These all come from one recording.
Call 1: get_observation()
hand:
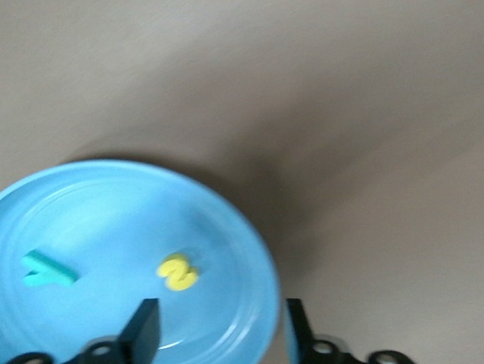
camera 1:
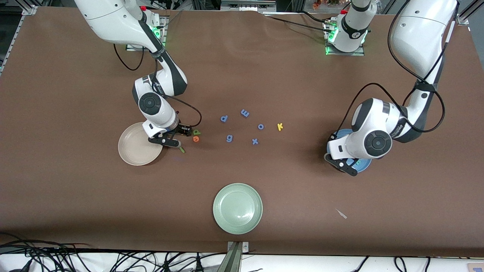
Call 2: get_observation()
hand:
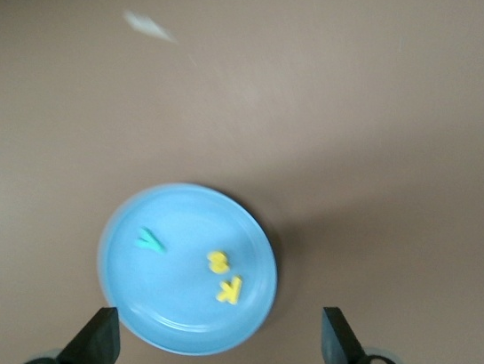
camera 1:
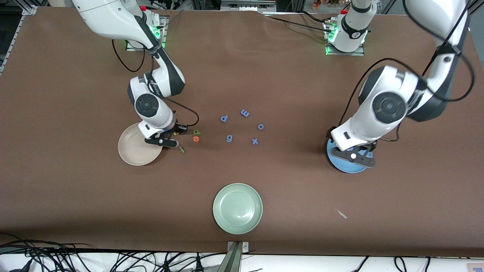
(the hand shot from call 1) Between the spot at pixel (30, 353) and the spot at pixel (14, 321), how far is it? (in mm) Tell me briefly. It's about 154 millimetres.
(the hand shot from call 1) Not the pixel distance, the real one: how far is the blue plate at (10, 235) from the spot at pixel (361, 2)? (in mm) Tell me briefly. Approximately 245 millimetres.
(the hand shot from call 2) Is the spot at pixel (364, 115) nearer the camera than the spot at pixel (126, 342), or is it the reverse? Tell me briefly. The closer one is the spot at pixel (364, 115).
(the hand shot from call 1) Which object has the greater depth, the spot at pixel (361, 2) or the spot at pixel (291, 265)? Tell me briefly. The spot at pixel (291, 265) is more distant.
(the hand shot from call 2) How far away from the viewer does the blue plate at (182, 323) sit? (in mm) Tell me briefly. Its depth is about 402 millimetres.
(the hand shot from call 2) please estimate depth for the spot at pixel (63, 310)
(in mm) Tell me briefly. 424 millimetres, roughly.
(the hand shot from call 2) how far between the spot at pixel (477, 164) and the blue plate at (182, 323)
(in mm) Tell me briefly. The distance is about 367 millimetres.
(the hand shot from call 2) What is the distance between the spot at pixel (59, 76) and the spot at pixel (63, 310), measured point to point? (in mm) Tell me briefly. approx 280 millimetres
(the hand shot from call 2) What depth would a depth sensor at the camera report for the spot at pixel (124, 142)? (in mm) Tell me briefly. About 385 millimetres.
